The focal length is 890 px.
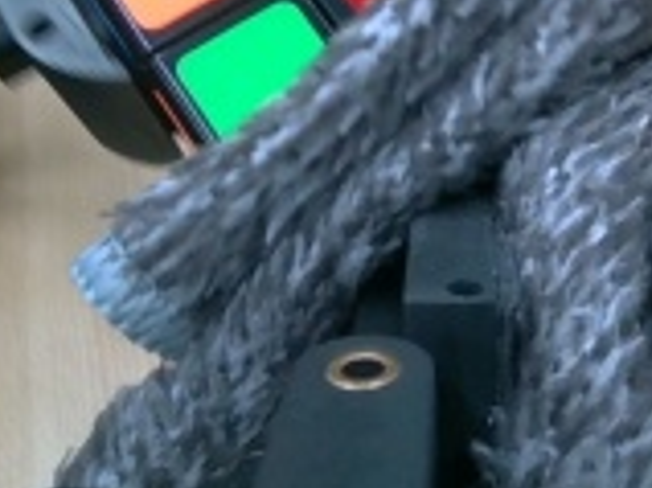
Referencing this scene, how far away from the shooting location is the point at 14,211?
32.6 centimetres

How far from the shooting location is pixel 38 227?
0.32 metres

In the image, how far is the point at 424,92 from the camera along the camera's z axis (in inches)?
3.06

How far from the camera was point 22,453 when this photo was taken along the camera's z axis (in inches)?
9.90

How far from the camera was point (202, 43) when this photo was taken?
0.398ft

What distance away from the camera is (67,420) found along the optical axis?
0.839 ft

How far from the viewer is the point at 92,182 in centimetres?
33.0

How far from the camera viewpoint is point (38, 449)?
25.1cm

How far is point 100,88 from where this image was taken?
10.9 cm
